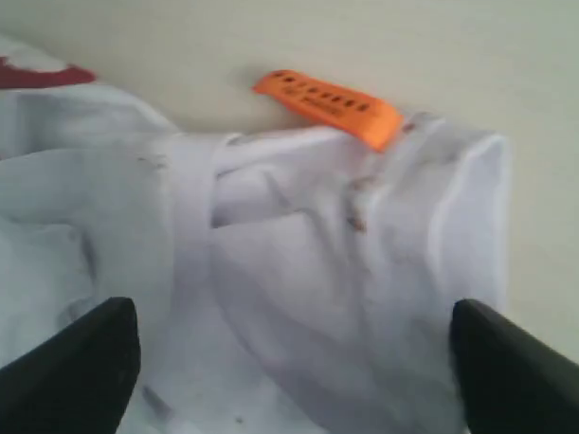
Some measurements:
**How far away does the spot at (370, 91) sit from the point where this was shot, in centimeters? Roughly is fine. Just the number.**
15

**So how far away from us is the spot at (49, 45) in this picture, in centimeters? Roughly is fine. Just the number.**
23

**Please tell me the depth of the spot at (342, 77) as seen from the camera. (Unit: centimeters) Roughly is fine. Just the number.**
16

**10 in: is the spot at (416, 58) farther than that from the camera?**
no

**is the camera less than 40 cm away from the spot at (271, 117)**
yes

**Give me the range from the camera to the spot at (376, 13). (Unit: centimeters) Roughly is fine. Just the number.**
16

